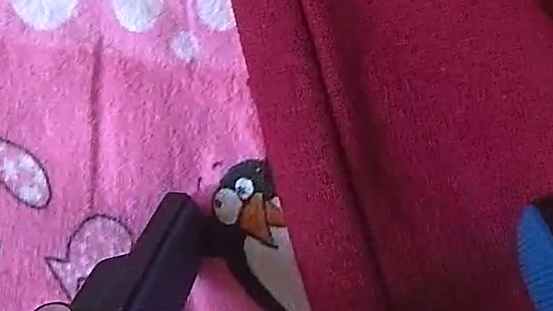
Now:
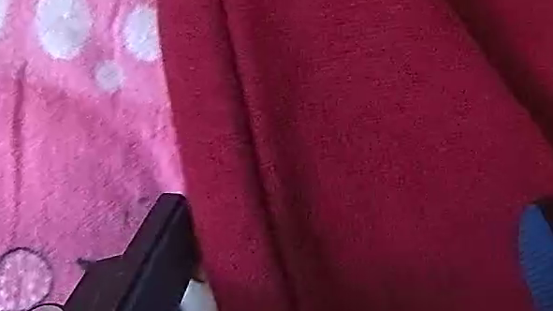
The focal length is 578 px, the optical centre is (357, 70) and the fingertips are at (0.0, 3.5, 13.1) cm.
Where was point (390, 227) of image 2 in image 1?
[458, 174]
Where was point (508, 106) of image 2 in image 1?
out of view
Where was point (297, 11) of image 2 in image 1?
out of view
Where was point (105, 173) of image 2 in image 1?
[181, 140]
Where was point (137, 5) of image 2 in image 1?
out of view
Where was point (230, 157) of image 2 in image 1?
[303, 117]
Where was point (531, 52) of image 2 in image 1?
out of view
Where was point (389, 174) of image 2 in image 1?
[455, 122]
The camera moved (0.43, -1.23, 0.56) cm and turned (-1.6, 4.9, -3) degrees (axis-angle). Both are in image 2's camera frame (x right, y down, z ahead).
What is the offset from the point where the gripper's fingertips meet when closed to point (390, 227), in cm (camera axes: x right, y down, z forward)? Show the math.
Same point in image 1: (458, 174)
Lens distortion: small
Without the rotation = (458, 174) rotated by (1.6, -4.9, 3) degrees = (402, 160)
Shift in y = 160 - 227 = -67 px
Pixels from centre = 160 - 70 = 90 px
Depth = (focal length * move down - pixels from centre * move ahead) / shift = (578 * (-1.23) - 90 * 0.56) / (-67) = (-710.94 - 50.4) / (-67) = -761.34 / (-67) = 11.4 cm
Right of the camera = (x - centre x) * depth / focal length = (390 - 357) * 11.4 / 578 = 0.7 cm
Down from the camera = (y - centre y) * depth / focal length = (227 - 70) * 11.4 / 578 = 3.1 cm
Offset = (right, down, depth) - fingertips = (0.7, 3.1, 11.4) - (0.0, 3.5, 13.1) = (0.7, -0.4, -1.7) cm
If I closed now, would that point be between the fingertips? yes
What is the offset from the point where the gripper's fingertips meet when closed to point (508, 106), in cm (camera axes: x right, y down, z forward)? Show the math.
Same point in image 1: out of view, so can't triangulate
Depth by eye: about 12.9 cm
Right of the camera = (x - centre x) * depth / focal length = (508 - 357) * 12.9 / 578 = 3.4 cm
Down from the camera = (y - centre y) * depth / focal length = (106 - 70) * 12.9 / 578 = 0.8 cm
Offset = (right, down, depth) - fingertips = (3.4, 0.8, 12.9) - (0.0, 3.5, 13.1) = (3.4, -2.7, -0.2) cm
If I closed now, would that point be between the fingertips? no
